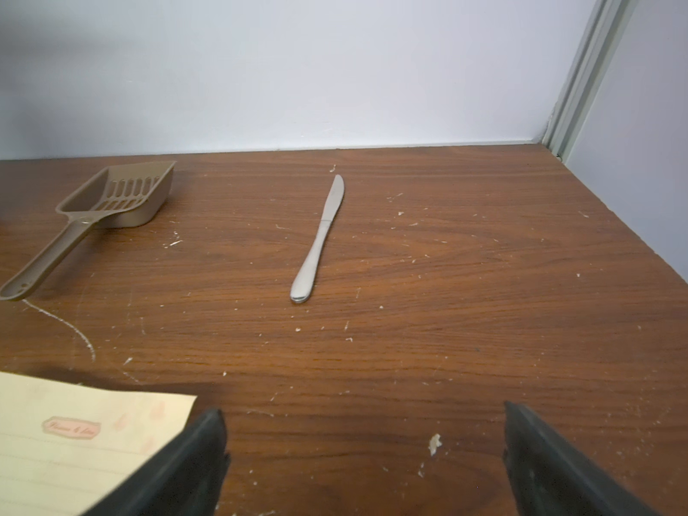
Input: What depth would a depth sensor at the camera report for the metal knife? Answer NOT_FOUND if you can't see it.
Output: Close to 32 cm.
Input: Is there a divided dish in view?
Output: no
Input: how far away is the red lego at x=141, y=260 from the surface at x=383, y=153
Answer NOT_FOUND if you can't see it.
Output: NOT_FOUND
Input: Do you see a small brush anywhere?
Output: no
